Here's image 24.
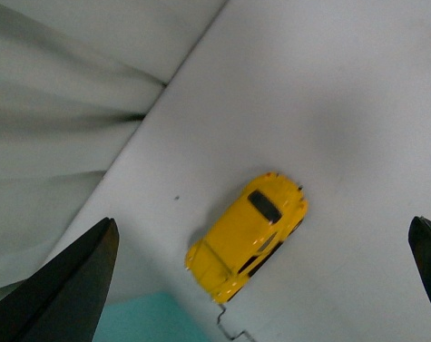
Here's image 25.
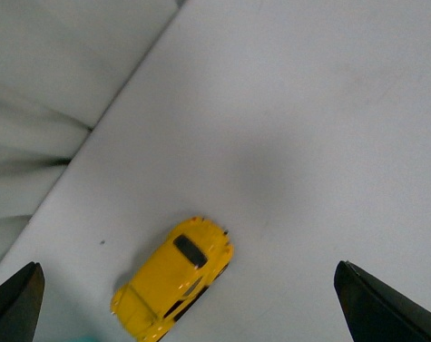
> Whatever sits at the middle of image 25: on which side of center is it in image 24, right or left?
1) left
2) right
2)
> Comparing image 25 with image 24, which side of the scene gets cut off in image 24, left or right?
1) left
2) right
2)
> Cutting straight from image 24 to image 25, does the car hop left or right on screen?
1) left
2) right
1)
